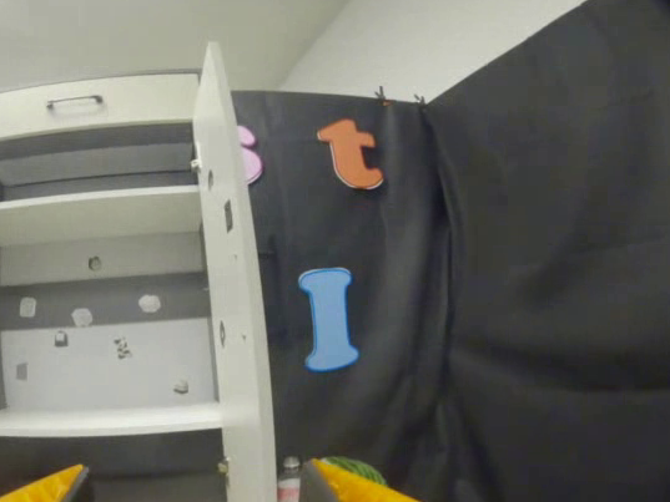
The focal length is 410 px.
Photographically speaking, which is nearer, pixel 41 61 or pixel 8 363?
pixel 8 363

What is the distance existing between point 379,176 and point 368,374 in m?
0.691

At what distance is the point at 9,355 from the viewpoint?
653 millimetres

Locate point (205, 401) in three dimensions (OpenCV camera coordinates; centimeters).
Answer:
(-28.3, 39.5, 82.1)

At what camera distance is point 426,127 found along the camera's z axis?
1417 mm

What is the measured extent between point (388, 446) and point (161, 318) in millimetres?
802

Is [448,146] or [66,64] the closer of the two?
[448,146]

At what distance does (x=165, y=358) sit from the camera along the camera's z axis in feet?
2.657

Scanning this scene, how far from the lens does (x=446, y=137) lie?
134.1 centimetres

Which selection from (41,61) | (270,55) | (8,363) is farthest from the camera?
(270,55)

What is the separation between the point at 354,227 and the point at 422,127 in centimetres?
56.8

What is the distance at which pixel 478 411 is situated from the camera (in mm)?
1088

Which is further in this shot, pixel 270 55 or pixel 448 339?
pixel 270 55

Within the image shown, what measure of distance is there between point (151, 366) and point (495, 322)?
953mm

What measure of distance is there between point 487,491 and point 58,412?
1255 mm

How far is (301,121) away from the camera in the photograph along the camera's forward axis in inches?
49.24

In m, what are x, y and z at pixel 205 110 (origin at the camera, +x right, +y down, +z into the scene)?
(-0.185, -0.260, 0.578)

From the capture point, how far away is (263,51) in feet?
7.444

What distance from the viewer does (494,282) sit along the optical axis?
1.132m

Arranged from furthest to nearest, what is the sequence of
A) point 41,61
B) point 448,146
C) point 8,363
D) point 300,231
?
1. point 41,61
2. point 448,146
3. point 300,231
4. point 8,363

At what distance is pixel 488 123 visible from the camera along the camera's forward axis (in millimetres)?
1189

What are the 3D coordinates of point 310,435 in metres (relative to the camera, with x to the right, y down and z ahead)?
(-0.038, 0.568, 0.998)

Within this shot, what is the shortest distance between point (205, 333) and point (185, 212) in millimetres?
323
